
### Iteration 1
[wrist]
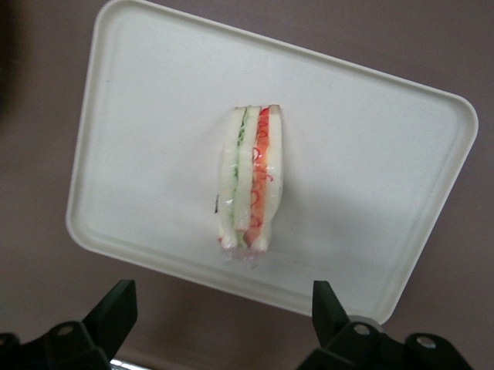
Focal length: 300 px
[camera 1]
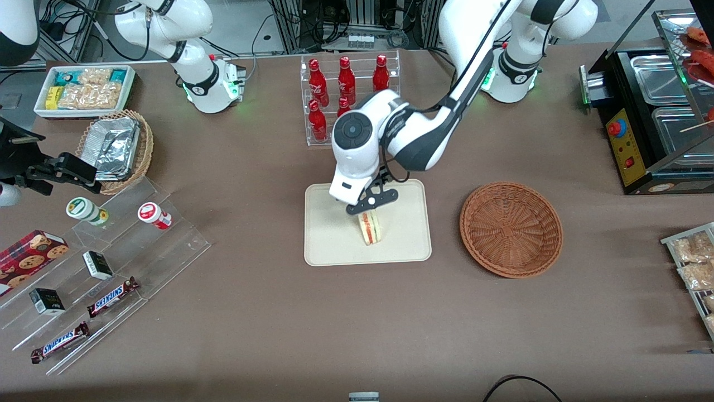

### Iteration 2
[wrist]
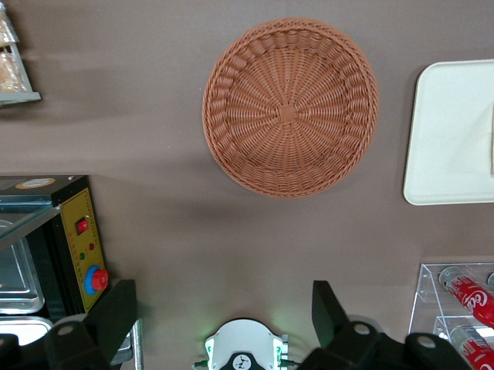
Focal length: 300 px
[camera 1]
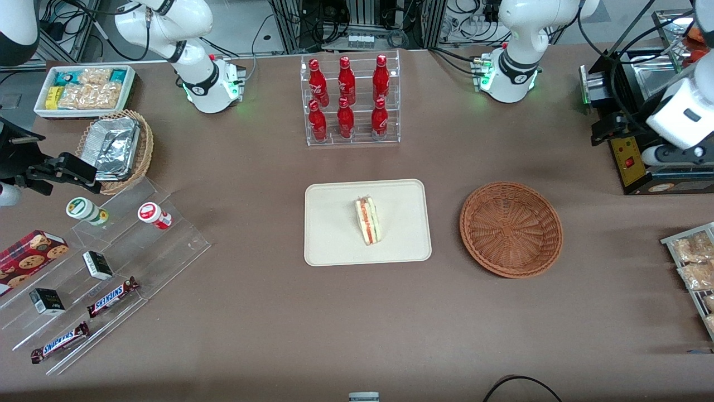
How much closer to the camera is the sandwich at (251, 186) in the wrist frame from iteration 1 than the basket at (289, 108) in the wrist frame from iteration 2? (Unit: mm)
295
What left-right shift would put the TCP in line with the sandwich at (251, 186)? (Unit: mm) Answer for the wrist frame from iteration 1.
right 14
